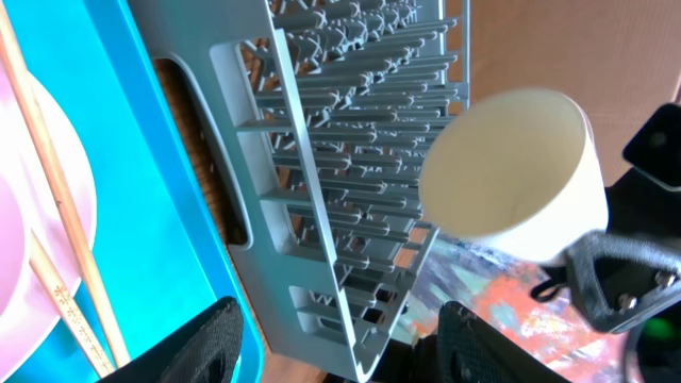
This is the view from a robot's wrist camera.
Prompt: If the robot picked up the dish rack at [325, 95], which horizontal direction would it need to carry it to reach the small white cup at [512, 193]?
Response: right

Prompt: Which side of the image would the small white cup move toward on its way to the pale pink plate at [29, 318], the left or the right?
Response: left

Prompt: If the robot picked up the dish rack at [325, 95], which way would it have to carry it in the image to reach the pale pink plate at [29, 318], down or up?
Response: down

